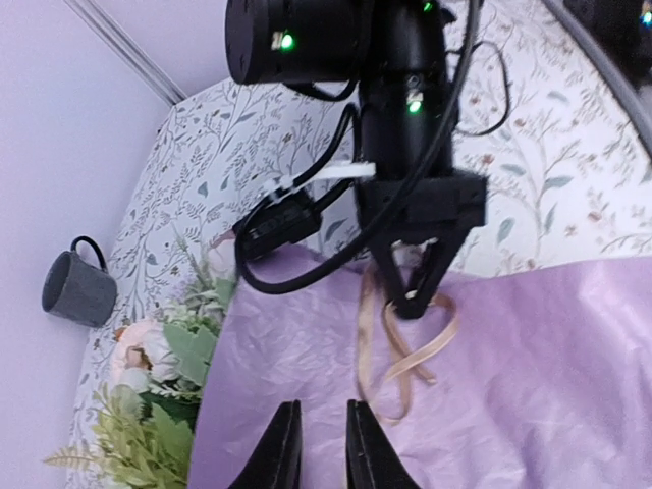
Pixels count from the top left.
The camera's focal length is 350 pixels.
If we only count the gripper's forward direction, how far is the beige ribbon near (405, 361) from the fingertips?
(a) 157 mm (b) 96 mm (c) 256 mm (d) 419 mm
b
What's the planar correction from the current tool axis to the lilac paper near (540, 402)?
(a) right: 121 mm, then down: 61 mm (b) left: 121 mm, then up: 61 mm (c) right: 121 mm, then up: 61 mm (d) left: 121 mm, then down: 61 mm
a
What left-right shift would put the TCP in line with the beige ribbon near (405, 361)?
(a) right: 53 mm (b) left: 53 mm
a
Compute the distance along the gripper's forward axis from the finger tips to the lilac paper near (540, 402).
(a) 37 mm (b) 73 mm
a
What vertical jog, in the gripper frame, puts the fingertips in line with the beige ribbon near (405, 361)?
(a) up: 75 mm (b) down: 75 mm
b
